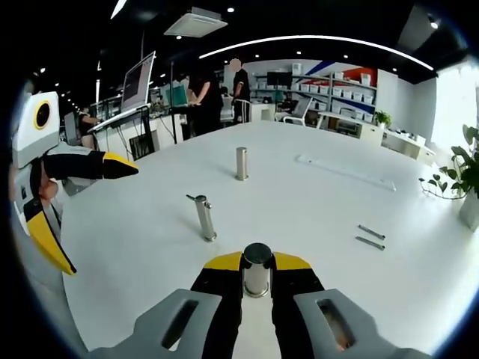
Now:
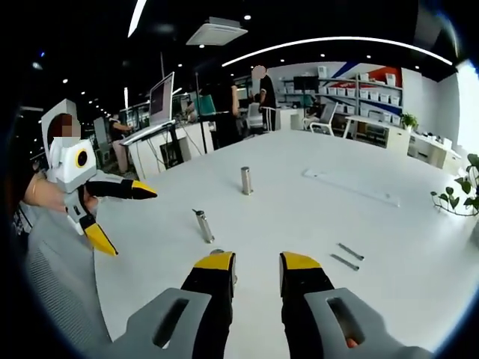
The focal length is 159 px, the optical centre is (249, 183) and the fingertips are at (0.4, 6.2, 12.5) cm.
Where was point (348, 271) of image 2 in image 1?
[374, 252]
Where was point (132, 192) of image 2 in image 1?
[102, 168]
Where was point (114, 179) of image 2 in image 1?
[79, 150]
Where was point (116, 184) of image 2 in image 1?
[82, 156]
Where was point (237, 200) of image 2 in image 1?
[232, 185]
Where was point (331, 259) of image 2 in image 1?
[356, 241]
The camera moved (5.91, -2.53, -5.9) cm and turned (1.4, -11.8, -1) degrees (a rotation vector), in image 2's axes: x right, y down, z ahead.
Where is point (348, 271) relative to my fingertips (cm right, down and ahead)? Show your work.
In image 1: (374, 252)
Lens distortion: too large to triangulate
Depth by eye ≈ 17.0 cm
Right of the camera ≈ 14.4 cm
Down from the camera ≈ 12.8 cm
Offset = (right, down, depth) − fingertips = (14.4, 12.8, 17.0) − (0.4, 6.2, 12.5) = (14.0, 6.6, 4.5) cm
Between the fingers? no
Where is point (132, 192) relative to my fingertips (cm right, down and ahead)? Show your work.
In image 1: (102, 168)
Lens distortion: too large to triangulate
Depth by eye ≈ 20.1 cm
Right of the camera ≈ -18.5 cm
Down from the camera ≈ 1.5 cm
Offset = (right, down, depth) − fingertips = (-18.5, 1.5, 20.1) − (0.4, 6.2, 12.5) = (-18.9, -4.7, 7.6) cm
Between the fingers? no
